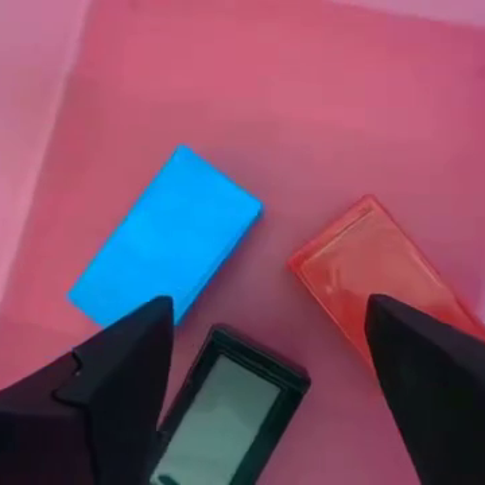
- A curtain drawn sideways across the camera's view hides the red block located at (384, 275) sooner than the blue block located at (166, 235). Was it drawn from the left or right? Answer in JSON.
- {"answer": "right"}
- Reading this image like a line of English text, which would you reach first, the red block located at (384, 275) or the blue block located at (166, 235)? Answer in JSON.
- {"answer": "the blue block"}
